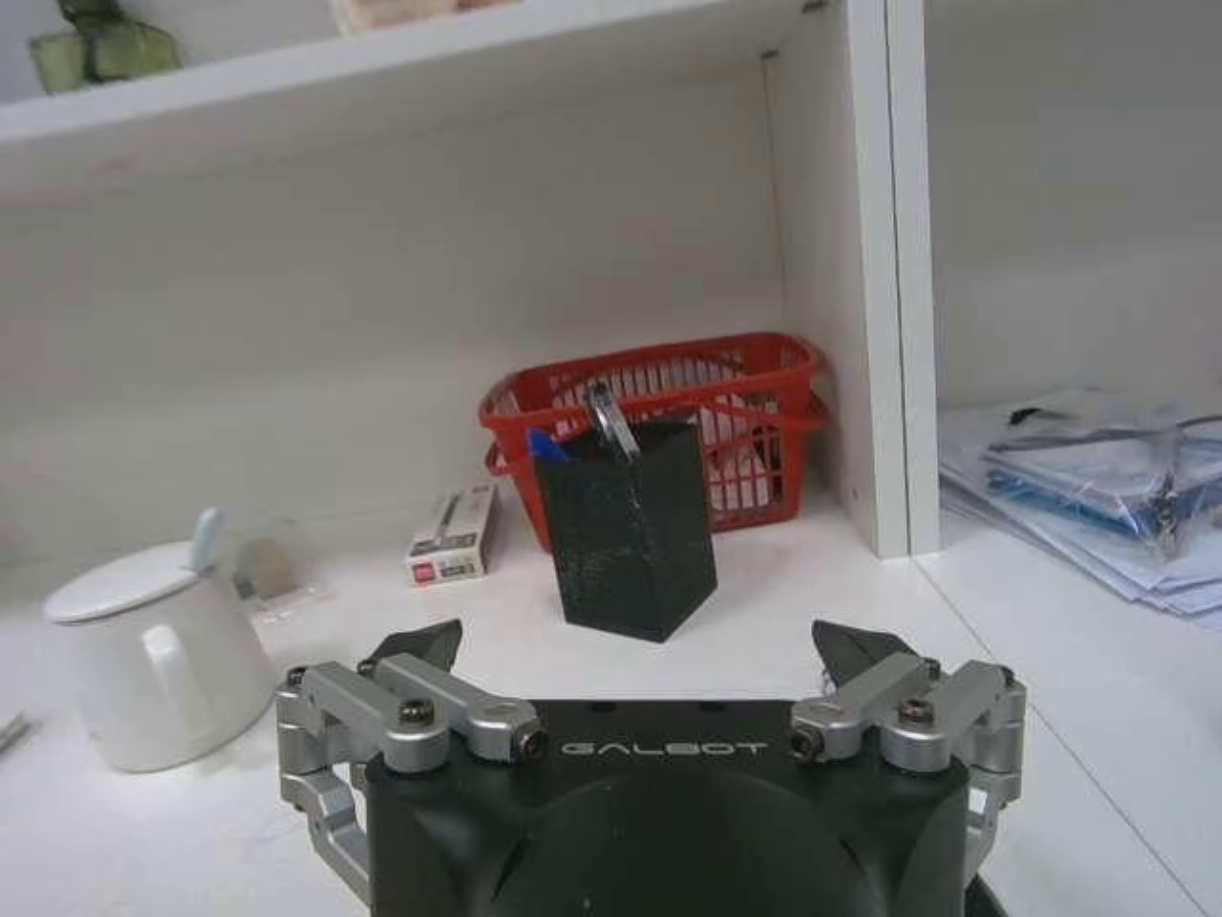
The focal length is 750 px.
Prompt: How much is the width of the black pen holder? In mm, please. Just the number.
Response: 94

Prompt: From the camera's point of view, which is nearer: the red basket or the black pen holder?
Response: black pen holder

